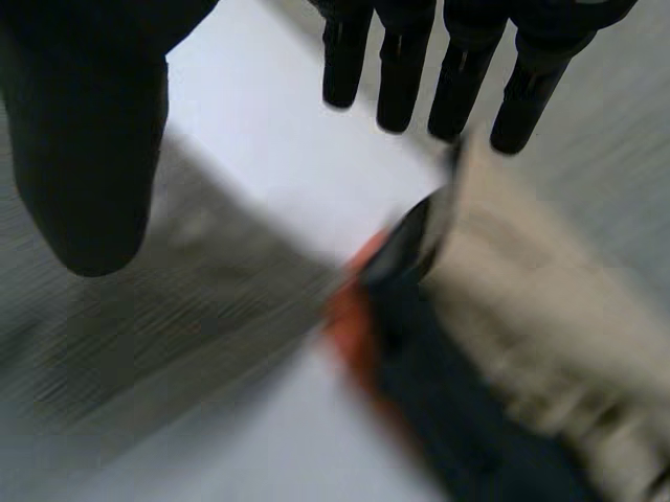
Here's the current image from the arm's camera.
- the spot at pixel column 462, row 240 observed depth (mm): 211
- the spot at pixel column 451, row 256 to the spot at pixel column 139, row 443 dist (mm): 166
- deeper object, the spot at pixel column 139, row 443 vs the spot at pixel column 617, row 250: spot at pixel column 617, row 250
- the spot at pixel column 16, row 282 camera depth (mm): 184
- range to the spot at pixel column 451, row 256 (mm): 204
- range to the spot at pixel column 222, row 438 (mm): 202
